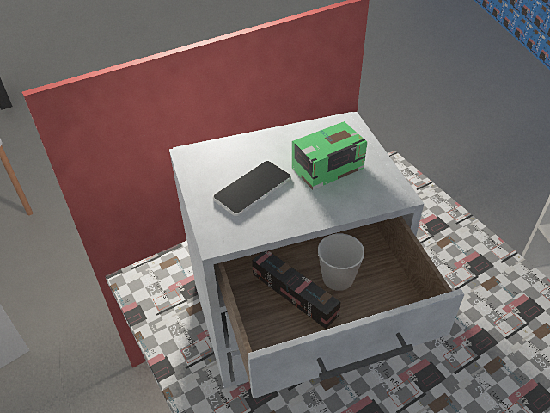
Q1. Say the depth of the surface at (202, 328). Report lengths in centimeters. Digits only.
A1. 134.1

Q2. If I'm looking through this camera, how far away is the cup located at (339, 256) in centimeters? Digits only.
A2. 105.8

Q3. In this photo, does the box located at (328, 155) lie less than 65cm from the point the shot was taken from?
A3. no

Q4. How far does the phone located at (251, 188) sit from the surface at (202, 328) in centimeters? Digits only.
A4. 47.9

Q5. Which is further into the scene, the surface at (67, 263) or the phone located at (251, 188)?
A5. surface at (67, 263)

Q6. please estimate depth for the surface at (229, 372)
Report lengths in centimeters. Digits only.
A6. 118.8

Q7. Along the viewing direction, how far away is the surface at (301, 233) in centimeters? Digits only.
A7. 95.0

